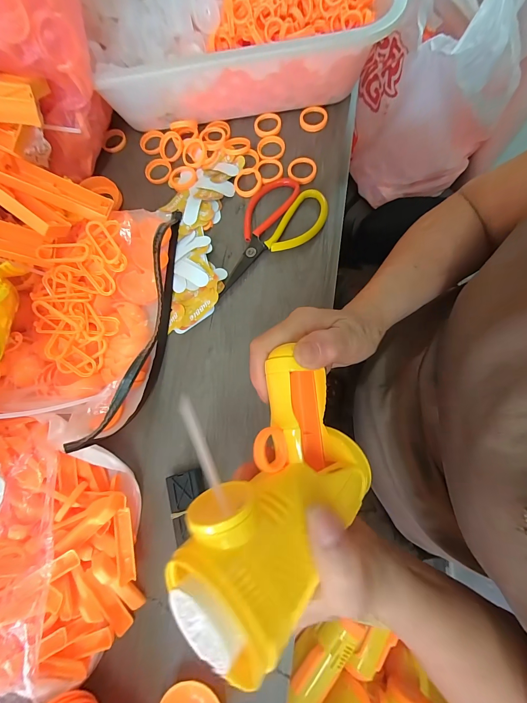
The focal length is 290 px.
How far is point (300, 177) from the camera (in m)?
0.352
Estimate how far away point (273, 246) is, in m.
0.329
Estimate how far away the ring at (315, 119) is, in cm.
37.2
